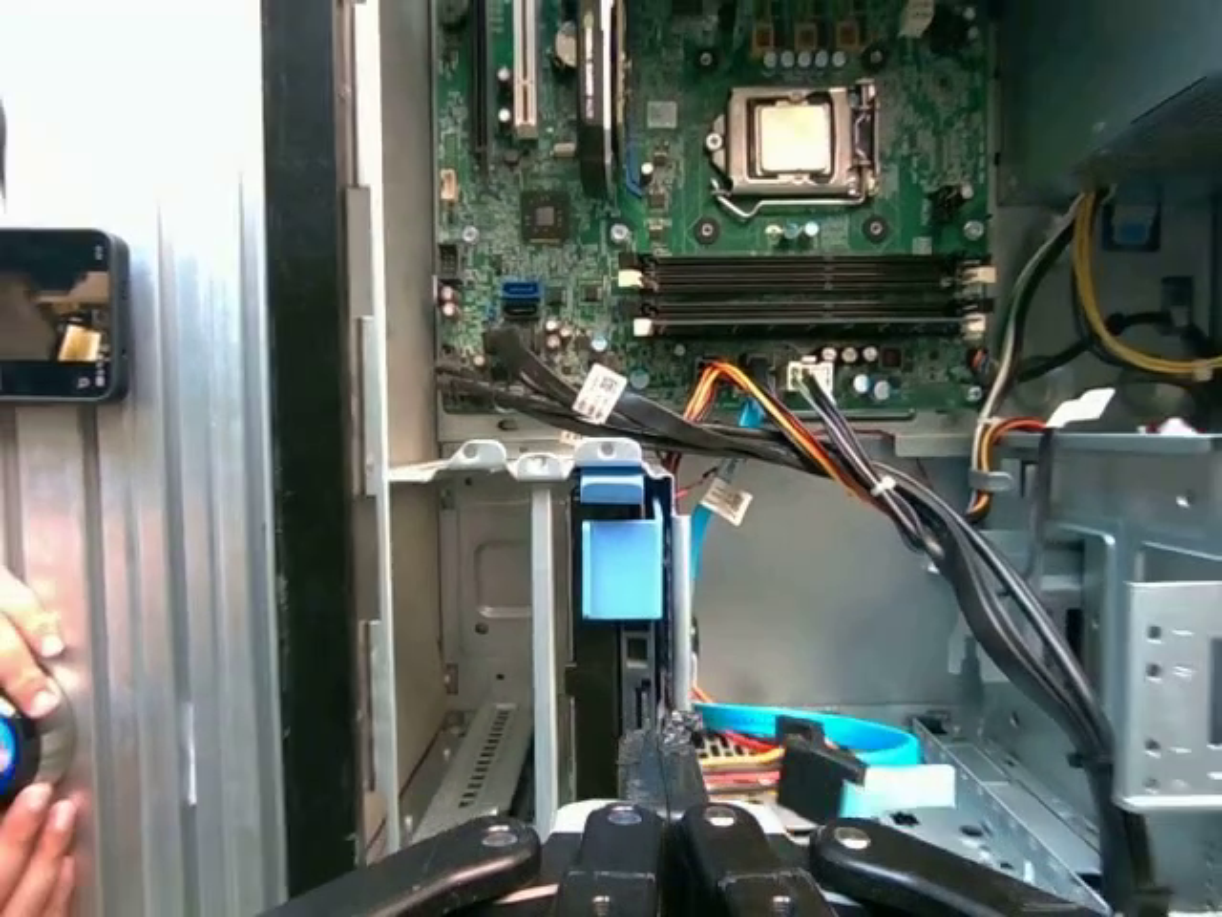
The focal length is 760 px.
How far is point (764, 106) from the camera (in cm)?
32.6
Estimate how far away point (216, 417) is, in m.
0.354
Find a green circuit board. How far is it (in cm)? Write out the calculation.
Pixel: (690, 52)
Edges: (438, 207), (988, 207)
Size in pixels = 988 - 438 = 550 px
Physical size: about 24.3 cm
Depth = focal length * physical size / size in pixels = 760 * 24.3 / 550 = 33.6 cm
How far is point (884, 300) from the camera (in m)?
0.327
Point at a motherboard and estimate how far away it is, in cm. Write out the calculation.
Pixel: (684, 182)
Edges: (438, 209), (988, 209)
Size in pixels = 988 - 438 = 550 px
Physical size: about 24.3 cm
Depth = focal length * physical size / size in pixels = 760 * 24.3 / 550 = 33.6 cm
